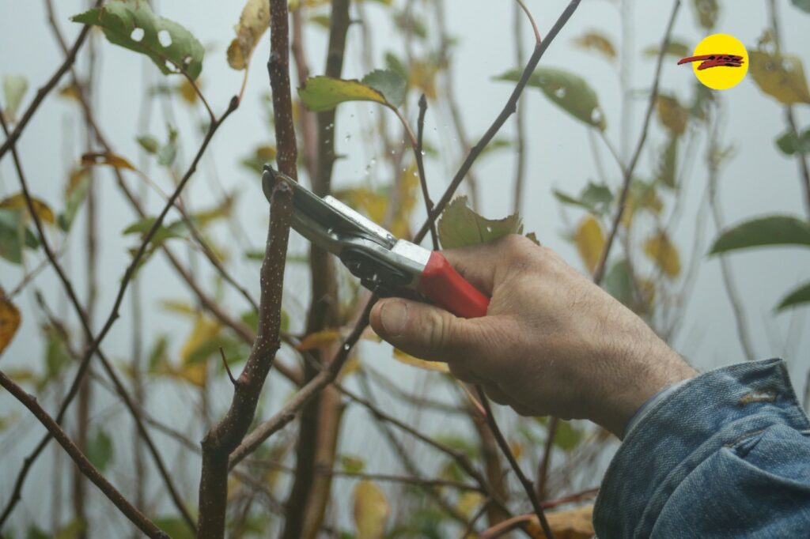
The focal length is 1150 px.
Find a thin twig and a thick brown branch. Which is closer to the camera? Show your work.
Thin twig: pixel (421, 167), depth ~ 59.5 cm
Thick brown branch: pixel (249, 375), depth ~ 52.8 cm
Depths: 52.8 < 59.5
Answer: thick brown branch
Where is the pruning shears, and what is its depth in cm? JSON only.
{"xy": [378, 253], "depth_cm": 58.0}
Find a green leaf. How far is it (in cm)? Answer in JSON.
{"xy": [565, 93], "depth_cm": 70.6}
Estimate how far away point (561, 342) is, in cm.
59.6
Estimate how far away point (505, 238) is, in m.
0.62
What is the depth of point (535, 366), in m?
0.59
